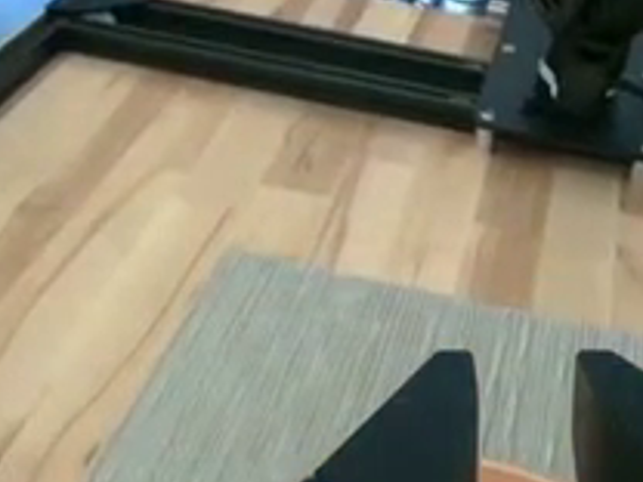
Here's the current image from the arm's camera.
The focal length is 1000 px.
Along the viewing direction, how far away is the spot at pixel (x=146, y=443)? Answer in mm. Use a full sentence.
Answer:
The spot at pixel (x=146, y=443) has a depth from the camera of 456 mm.
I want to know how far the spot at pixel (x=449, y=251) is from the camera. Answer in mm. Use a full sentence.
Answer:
From the lens, the spot at pixel (x=449, y=251) is about 574 mm away.
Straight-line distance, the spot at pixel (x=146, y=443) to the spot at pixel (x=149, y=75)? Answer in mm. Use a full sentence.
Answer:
The spot at pixel (x=146, y=443) and the spot at pixel (x=149, y=75) sit about 331 mm from each other.
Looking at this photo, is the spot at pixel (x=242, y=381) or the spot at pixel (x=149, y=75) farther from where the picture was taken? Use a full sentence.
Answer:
Depth comparison of the spot at pixel (x=242, y=381) and the spot at pixel (x=149, y=75): the farther is the spot at pixel (x=149, y=75).
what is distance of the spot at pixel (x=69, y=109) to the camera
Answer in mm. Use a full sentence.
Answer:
Along the camera's viewing axis, the spot at pixel (x=69, y=109) is 673 mm out.
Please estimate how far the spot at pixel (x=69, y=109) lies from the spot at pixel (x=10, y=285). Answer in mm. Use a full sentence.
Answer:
The spot at pixel (x=69, y=109) and the spot at pixel (x=10, y=285) are 175 mm apart.
